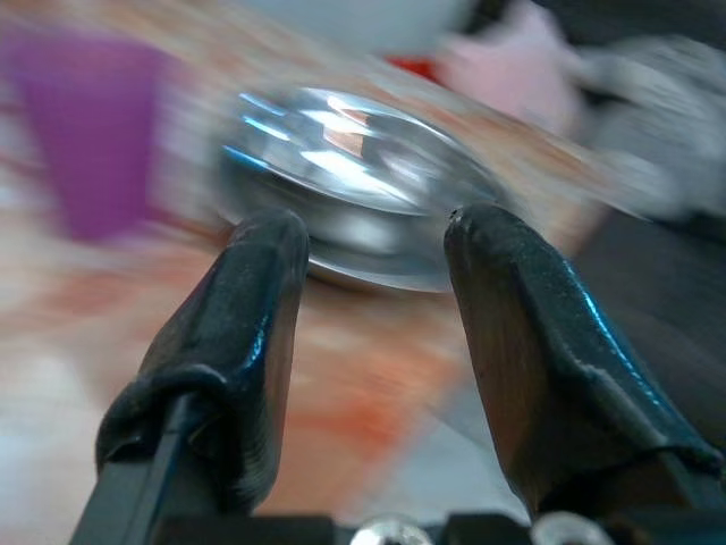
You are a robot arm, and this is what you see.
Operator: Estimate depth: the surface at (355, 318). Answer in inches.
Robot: 9.3 in.
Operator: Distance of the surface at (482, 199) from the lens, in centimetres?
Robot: 29.4 cm.
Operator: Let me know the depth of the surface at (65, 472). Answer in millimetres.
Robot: 144 mm.
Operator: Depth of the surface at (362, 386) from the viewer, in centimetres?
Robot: 20.4 cm.
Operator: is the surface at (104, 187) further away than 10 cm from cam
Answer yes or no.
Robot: Yes.
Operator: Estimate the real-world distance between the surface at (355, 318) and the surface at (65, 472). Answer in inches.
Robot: 5.3 in.
